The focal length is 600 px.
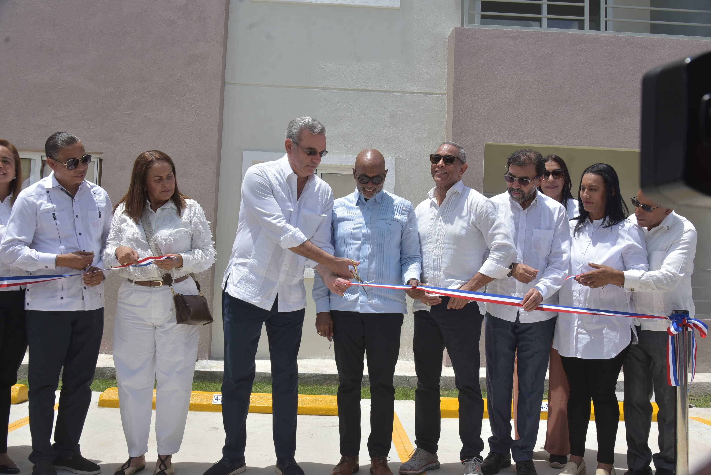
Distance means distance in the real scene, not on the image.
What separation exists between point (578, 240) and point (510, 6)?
5.77 metres

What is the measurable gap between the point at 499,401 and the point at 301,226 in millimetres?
1922

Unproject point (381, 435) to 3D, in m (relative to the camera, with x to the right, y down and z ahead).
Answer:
(0.18, 1.40, 4.22)

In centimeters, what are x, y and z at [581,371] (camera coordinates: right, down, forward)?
(162, 96, 429)

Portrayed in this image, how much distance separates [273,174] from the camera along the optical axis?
4195 mm

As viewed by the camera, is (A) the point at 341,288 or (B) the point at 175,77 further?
(B) the point at 175,77

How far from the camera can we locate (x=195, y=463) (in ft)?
14.6

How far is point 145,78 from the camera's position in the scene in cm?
764

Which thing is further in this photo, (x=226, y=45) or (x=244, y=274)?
(x=226, y=45)

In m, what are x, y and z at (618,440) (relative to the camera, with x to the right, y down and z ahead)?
(2.37, 1.82, 5.39)

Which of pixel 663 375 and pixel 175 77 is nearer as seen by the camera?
pixel 663 375

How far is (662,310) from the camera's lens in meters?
4.28

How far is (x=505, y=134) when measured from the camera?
25.2ft

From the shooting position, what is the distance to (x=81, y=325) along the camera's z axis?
13.6 feet

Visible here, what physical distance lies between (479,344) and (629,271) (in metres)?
2.26

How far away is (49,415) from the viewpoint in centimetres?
402

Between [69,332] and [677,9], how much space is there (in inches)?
326

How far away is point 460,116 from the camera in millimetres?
7641

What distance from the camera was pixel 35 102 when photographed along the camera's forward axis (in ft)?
25.0

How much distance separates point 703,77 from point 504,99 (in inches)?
260

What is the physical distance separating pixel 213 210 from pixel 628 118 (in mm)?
5485
